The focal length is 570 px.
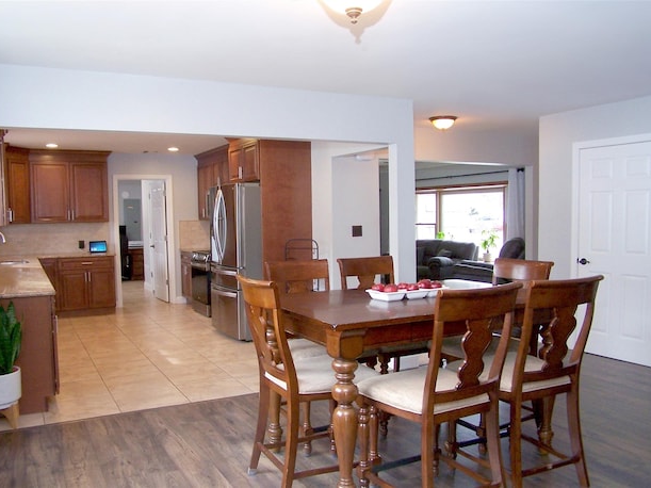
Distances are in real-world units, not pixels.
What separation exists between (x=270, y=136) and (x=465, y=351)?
8.25ft

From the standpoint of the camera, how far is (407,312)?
2.59 m

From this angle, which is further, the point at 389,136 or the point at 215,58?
the point at 389,136

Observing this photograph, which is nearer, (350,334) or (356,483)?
(350,334)

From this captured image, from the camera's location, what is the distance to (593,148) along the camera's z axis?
5.17 m

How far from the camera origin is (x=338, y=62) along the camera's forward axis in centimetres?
355

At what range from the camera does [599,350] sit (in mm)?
5195

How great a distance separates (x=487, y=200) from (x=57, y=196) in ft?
22.2

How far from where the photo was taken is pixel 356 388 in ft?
8.03

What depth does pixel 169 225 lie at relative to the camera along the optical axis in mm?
8542

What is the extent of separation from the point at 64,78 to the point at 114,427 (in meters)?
2.23

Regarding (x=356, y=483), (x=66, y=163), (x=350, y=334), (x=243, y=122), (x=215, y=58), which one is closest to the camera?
(x=350, y=334)

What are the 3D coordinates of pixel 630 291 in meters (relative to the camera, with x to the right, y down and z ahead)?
(2.63, 0.41, 4.92)

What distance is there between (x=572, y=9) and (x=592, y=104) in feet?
8.85

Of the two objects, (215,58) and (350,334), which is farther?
(215,58)

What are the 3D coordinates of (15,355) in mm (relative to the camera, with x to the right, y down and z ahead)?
(-1940, 697, 3589)

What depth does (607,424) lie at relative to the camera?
137 inches

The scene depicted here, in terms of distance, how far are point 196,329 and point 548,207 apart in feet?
13.3

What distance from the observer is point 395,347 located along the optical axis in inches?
131

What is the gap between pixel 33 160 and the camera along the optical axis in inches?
301

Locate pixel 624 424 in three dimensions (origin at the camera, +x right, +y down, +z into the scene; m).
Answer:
(1.83, 1.10, 3.49)

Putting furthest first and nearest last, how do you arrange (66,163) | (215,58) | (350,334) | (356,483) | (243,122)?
(66,163) → (243,122) → (215,58) → (356,483) → (350,334)

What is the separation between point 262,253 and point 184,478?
325 cm
